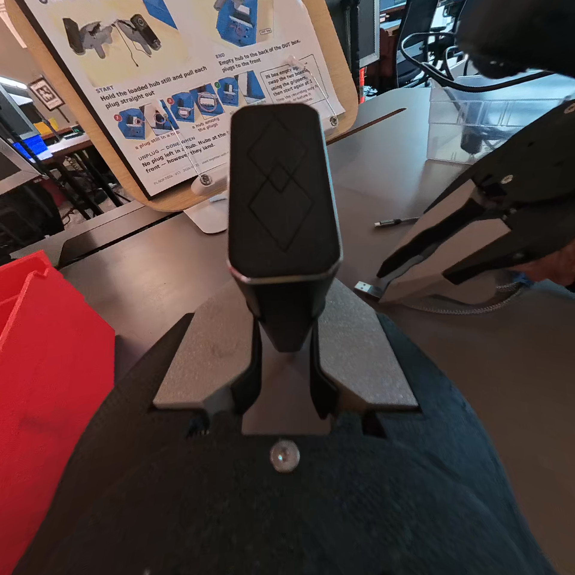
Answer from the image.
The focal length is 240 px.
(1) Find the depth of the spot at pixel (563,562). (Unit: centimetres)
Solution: 10.7 centimetres, roughly.
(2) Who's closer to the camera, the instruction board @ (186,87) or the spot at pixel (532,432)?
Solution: The spot at pixel (532,432) is closer.
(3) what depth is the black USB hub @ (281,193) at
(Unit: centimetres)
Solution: The camera is 5.6 centimetres from the black USB hub @ (281,193).
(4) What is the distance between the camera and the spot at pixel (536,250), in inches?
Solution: 4.9 inches or so.
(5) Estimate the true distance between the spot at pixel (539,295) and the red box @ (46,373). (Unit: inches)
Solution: 14.0 inches or so.
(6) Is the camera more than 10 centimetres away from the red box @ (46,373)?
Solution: Yes.
